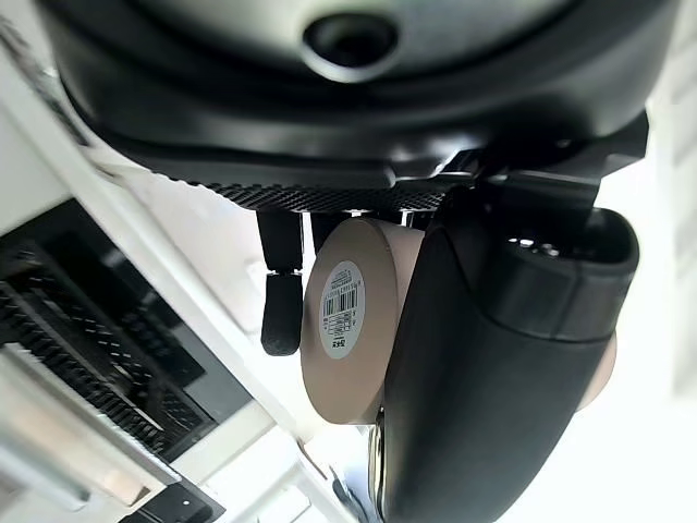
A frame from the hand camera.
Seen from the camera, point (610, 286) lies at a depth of 56 millimetres.
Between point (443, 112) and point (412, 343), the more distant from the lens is point (412, 343).
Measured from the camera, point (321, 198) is 92 millimetres away.
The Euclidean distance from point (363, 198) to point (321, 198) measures 12 millimetres.
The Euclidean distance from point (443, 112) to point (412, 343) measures 48 millimetres.
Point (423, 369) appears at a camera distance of 72 millimetres.
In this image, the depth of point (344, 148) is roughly 57 millimetres.
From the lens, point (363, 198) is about 93 millimetres away.
